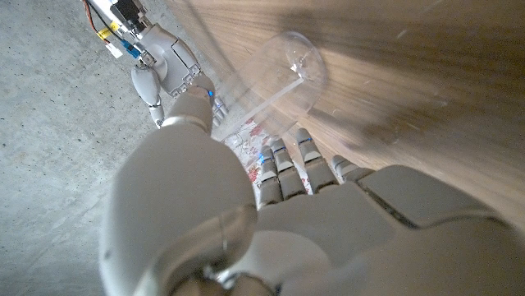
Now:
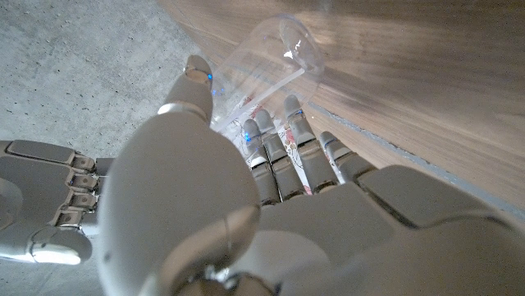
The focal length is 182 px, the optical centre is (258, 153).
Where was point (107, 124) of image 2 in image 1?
[127, 122]
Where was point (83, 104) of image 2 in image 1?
[111, 103]
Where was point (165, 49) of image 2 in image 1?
hidden
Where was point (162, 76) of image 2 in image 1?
hidden
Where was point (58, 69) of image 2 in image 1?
[98, 73]
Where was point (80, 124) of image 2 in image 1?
[105, 119]
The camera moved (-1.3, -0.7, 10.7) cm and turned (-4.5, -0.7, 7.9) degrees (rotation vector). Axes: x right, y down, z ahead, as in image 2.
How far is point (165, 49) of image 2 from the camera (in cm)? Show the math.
Same point in image 1: hidden, so can't triangulate
Depth ≈ 65.1 cm
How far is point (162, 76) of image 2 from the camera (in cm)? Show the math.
Same point in image 1: hidden, so can't triangulate
Depth ≈ 68.8 cm
